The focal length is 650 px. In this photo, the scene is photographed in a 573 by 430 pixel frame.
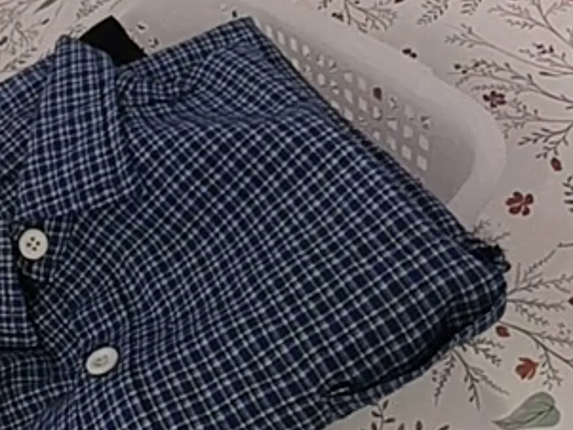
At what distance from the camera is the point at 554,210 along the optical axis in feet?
1.176

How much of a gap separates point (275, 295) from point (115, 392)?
0.207ft

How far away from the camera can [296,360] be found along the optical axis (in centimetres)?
19.4

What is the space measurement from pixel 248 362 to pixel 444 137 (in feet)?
0.495

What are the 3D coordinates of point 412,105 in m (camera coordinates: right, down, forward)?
(0.060, -0.052, 0.302)

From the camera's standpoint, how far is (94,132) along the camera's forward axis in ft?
0.849

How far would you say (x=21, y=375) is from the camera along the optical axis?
24.7 centimetres

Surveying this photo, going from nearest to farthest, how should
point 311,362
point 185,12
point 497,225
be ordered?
point 311,362
point 497,225
point 185,12

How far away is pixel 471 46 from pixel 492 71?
0.090ft

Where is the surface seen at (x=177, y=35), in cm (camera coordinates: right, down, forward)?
(-6.9, -11.5, 40.2)

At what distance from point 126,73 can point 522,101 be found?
0.256 metres

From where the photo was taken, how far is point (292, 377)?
194 millimetres

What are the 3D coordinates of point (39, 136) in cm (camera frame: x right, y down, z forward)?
(-10.5, -3.4, 26.2)

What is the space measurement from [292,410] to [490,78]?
1.000 feet

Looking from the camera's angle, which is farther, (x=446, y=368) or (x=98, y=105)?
(x=446, y=368)

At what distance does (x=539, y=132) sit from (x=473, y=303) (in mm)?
234

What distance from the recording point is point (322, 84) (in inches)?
13.78

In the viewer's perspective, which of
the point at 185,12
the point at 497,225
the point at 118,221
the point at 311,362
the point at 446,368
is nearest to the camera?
the point at 311,362

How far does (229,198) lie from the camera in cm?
23.5

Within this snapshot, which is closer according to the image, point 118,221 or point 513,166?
point 118,221

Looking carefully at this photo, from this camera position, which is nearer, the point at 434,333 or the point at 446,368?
the point at 434,333

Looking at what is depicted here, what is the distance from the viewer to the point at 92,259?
249 millimetres

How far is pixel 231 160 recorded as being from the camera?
24.0 centimetres
